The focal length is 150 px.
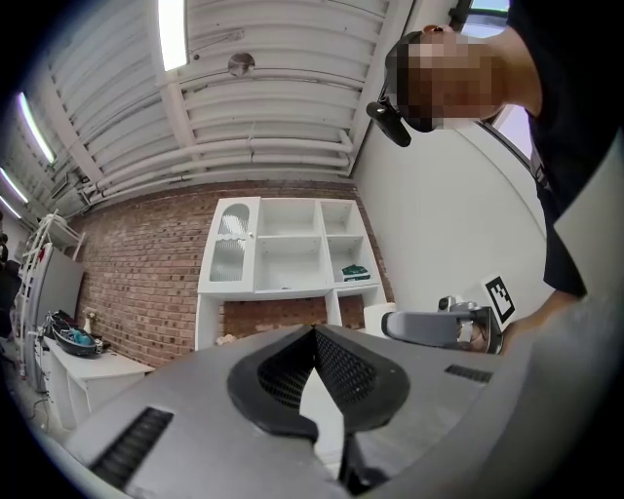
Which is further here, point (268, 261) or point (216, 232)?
point (268, 261)

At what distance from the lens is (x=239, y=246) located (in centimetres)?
80.3

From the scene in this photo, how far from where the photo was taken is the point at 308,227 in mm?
1206

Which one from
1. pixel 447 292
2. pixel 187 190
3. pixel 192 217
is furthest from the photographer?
pixel 187 190

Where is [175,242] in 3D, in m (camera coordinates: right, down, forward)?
(-1.248, -0.064, 1.061)

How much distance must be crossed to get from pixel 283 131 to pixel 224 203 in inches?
45.72

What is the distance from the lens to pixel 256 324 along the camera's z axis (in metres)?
0.901

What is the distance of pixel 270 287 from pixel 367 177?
150.3cm

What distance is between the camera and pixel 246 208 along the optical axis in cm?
92.9

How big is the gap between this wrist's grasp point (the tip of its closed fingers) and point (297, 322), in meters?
0.963

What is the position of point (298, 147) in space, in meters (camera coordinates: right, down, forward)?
(-0.130, -0.970, 1.237)

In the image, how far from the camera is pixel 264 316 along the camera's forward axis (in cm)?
93.3

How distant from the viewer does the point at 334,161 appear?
4.591 ft

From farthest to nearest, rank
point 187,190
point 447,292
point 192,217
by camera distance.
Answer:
1. point 187,190
2. point 192,217
3. point 447,292

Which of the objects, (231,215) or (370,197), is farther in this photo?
(370,197)

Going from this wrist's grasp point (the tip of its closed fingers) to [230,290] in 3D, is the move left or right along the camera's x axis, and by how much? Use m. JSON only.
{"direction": "left", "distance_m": 0.422}

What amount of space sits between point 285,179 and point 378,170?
1.033 metres

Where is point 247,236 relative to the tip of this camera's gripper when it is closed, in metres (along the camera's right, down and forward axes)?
(-0.394, -0.130, 0.716)

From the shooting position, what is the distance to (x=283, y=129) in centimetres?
137.1

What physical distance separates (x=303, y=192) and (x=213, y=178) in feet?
3.571

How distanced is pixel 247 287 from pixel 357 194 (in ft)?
5.159

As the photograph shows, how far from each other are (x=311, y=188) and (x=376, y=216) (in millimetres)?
780

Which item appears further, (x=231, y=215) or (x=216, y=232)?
(x=231, y=215)

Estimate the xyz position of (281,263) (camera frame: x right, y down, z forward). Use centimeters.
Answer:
(-22.7, 10.5, 104.9)

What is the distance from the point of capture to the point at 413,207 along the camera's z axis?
0.975 metres

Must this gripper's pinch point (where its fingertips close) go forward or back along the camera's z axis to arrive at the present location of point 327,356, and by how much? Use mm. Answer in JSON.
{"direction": "back", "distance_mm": 22}

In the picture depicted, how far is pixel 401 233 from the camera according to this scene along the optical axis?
1119mm
